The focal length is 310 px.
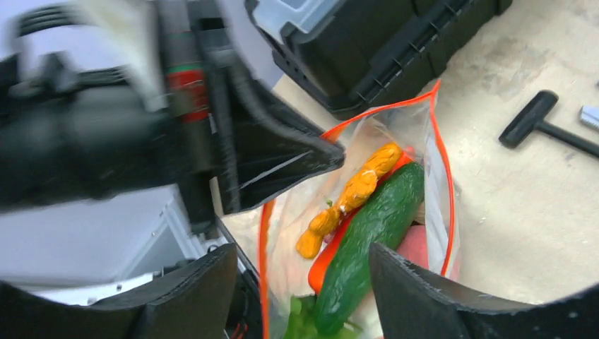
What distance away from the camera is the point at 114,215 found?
60.1 centimetres

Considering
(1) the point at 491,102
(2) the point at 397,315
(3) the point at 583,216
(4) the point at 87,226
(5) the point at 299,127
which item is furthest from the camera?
(4) the point at 87,226

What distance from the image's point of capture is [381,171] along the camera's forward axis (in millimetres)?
262

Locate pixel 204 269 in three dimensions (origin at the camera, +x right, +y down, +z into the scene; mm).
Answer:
(-33, 31, 99)

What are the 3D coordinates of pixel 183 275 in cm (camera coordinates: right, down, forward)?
(-3.7, 3.2, 9.4)

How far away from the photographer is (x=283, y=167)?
18.2 cm

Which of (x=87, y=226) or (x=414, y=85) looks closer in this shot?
(x=414, y=85)

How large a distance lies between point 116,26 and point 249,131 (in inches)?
2.84

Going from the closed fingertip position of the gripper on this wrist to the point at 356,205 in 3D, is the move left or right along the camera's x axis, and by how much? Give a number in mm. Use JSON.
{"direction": "right", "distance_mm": 48}

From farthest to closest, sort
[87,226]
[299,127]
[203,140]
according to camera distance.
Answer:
1. [87,226]
2. [299,127]
3. [203,140]

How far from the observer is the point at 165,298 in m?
0.07

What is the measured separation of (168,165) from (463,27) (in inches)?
16.69

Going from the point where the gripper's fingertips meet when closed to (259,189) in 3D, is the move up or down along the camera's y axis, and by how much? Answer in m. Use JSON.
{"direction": "up", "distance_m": 0.026}

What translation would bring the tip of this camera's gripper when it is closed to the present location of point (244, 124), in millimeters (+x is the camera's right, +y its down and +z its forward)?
(-27, -59, 1)

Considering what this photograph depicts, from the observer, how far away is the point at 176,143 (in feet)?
0.38

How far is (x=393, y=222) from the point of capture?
0.26 metres

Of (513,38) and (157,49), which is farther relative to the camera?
(513,38)

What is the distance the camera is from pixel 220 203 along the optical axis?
0.16m

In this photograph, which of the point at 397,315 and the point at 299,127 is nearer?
the point at 397,315

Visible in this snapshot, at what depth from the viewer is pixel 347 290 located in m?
0.24

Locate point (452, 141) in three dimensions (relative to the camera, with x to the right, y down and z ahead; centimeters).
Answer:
(19.4, -4.2, 40.1)

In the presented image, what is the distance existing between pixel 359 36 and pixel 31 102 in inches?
11.24

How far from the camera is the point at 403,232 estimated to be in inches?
10.52

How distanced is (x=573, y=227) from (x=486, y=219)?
0.08 m

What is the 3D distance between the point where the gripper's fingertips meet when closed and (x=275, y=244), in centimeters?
34.3

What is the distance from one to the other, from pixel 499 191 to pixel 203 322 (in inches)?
14.36

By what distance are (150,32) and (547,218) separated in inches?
15.37
